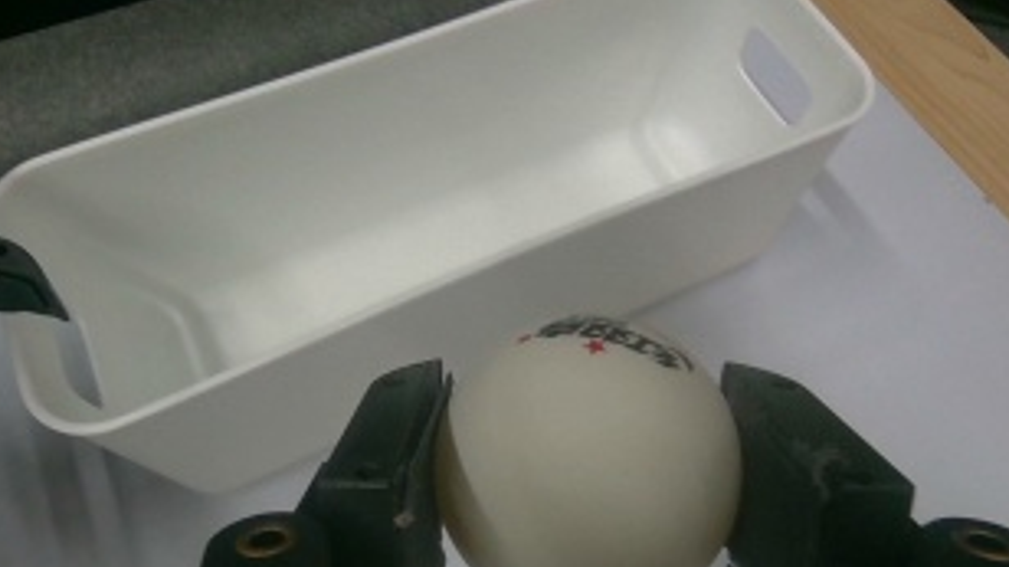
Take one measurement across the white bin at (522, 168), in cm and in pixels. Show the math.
Real size ≈ 27.3 cm
Edges: (19, 361), (870, 77)
Apparent size = √((870 − 19)² + (361 − 77)²) = 897 px
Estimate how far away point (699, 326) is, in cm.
30.3
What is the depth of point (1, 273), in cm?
15.9
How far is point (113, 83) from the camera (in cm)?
122.4
